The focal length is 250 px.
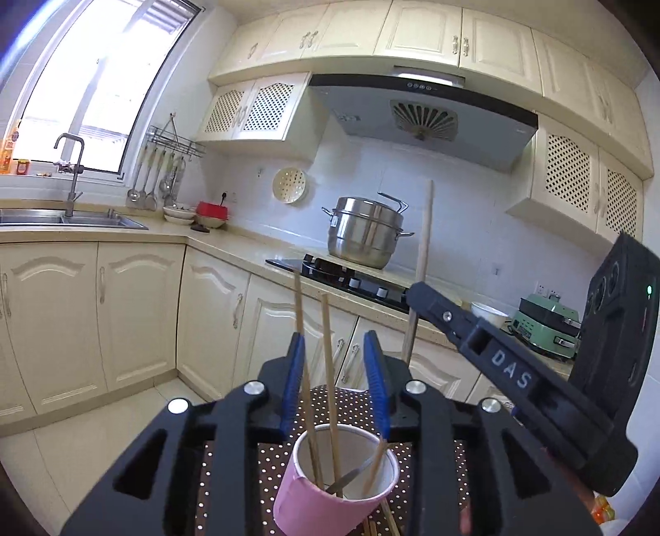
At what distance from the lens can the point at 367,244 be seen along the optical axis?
36.27 inches

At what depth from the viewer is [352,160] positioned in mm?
1276

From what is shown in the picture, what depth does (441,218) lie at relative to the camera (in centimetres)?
112.8

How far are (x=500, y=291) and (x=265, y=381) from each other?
1.27 m

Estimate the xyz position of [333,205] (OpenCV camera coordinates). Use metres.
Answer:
(0.007, -0.379, 1.329)

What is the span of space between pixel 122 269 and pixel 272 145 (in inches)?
37.17

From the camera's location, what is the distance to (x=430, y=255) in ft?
3.80

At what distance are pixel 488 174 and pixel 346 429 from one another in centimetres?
129.3

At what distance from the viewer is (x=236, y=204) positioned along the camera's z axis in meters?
1.57

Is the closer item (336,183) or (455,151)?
(455,151)

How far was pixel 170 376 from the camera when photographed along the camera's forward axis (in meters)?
1.04

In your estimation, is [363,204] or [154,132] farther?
[154,132]

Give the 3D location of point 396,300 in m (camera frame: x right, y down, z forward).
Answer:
(0.228, 0.087, 0.881)

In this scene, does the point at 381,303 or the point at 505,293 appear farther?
the point at 505,293

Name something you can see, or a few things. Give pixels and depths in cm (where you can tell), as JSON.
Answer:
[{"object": "green appliance", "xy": [545, 328], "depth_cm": 63.1}, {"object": "steel steamer pot", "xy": [363, 233], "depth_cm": 91.2}, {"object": "pink paper cup", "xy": [325, 507]}, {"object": "thin metal utensil", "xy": [351, 478], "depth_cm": 15.5}, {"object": "brown polka-dot cloth", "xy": [355, 406], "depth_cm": 37.2}]

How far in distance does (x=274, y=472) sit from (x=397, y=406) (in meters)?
0.23

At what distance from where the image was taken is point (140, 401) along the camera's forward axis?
80.8 centimetres

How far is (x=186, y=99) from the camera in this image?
3.581 ft
